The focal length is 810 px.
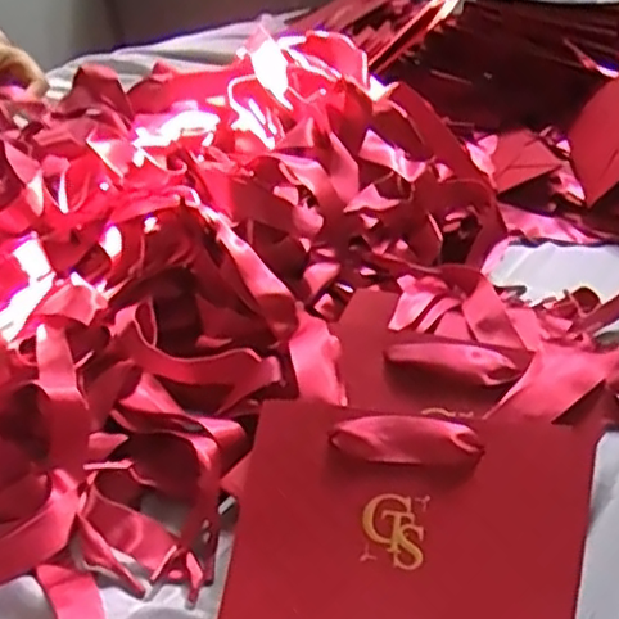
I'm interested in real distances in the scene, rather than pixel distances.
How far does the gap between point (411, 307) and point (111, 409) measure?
170 millimetres

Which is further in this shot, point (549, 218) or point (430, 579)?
point (549, 218)

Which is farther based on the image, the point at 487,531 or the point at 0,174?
the point at 0,174

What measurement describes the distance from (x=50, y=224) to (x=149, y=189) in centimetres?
7.9

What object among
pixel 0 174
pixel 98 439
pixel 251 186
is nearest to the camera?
pixel 98 439

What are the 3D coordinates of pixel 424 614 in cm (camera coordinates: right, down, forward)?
(4.6, 12.1, 31.6)

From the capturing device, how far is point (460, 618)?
313 millimetres

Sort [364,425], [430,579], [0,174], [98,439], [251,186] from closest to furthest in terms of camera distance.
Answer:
[430,579], [364,425], [98,439], [251,186], [0,174]

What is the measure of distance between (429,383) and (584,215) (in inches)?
11.88

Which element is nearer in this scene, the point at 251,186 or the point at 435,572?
the point at 435,572

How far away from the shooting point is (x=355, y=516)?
1.115ft

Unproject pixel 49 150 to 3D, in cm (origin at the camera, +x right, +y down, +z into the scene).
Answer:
(-18.3, -11.1, 57.6)

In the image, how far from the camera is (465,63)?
738mm

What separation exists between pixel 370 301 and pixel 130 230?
0.154m

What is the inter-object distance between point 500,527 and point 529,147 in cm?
44.2

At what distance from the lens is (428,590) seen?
32.0 cm

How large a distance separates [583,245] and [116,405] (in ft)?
1.201

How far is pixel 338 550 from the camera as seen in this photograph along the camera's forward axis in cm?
33.5

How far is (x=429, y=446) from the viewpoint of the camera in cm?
34.2

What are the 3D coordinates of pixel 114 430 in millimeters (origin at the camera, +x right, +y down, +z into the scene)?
(-104, 65, 432)

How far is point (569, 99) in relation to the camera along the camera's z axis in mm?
770

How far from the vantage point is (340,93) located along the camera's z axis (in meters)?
0.539

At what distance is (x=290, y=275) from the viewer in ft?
1.662
